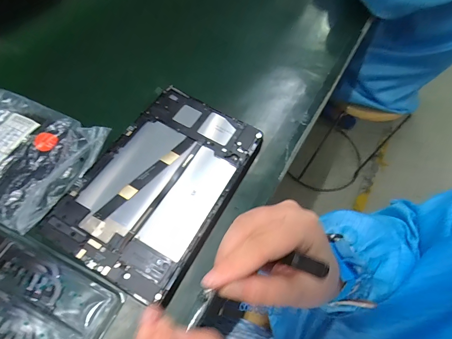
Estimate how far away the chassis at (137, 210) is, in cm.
32.7
